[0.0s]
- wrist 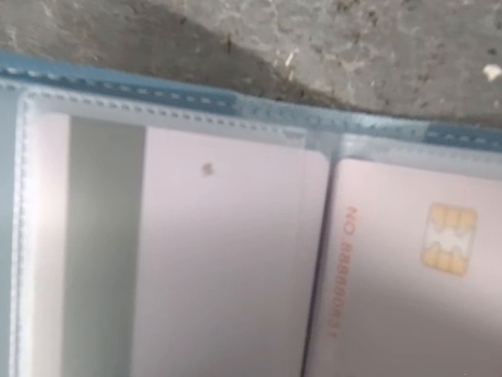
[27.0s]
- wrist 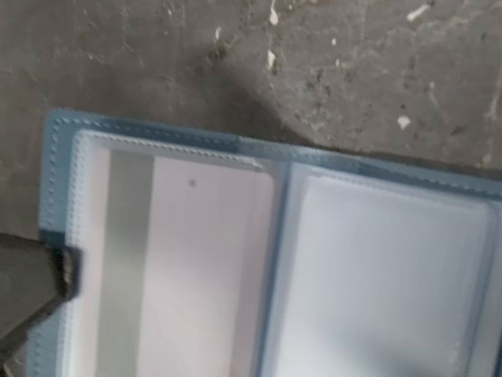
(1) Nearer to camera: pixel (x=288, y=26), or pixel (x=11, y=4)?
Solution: pixel (x=288, y=26)
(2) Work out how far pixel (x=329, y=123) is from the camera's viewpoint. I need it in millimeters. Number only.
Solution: 144
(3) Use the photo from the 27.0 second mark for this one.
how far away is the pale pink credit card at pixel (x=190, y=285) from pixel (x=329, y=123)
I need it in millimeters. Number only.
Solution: 62
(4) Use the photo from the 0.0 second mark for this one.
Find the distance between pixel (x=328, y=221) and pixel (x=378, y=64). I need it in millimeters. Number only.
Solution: 36
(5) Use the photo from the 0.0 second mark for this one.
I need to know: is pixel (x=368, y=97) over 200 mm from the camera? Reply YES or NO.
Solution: NO
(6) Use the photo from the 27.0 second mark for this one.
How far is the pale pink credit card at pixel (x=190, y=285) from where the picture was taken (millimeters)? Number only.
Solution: 147
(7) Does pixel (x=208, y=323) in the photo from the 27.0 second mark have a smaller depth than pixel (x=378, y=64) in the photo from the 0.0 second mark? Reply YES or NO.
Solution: NO
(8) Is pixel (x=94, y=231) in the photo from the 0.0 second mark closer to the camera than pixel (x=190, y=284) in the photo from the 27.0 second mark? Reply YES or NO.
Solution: YES
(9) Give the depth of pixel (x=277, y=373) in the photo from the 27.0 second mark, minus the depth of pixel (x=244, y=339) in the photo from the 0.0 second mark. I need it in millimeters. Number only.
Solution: 48
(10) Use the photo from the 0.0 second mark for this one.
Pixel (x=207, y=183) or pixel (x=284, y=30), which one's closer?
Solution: pixel (x=207, y=183)
